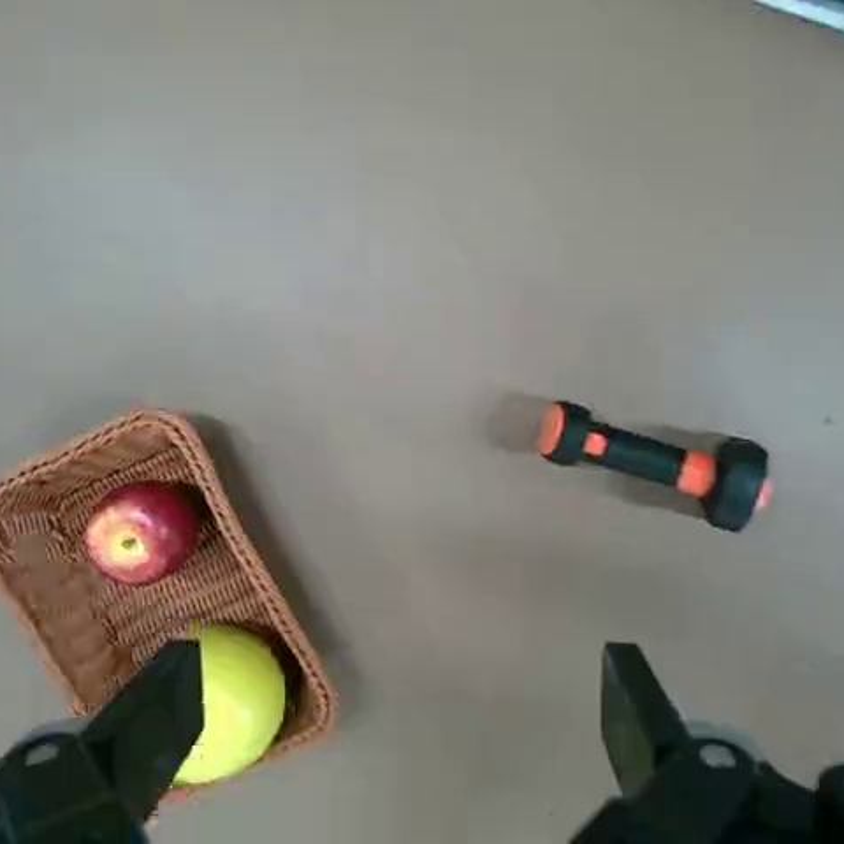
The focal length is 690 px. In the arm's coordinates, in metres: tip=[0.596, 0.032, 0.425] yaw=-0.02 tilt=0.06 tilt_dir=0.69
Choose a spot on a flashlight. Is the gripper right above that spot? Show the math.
Flashlight: pixel (651, 461)
Spot straight below the gripper: (419, 447)
Offset right in the picture ≈ 0.176 m
Offset up in the picture ≈ -0.005 m
Picture right, in the arm's axes = (cos(yaw), sin(yaw)) = (cos(-0.02), sin(-0.02)) = (1.000, -0.020)
Picture up, in the arm's axes = (-sin(yaw), cos(yaw)) = (0.020, 1.000)
Move = offset right × picture right + offset up × picture up = 0.176 × (1.000, -0.020) + (-0.005) × (0.020, 1.000) = (0.176, -0.009) m
Goal = tip + move = (0.596, 0.032) + (0.176, -0.009) = (0.772, 0.023) m
Length of the move = √(0.176² + (-0.009)²) = 0.176 m
Lined up (within 0.02 m)? 0.176 ≥ 0.02, so no
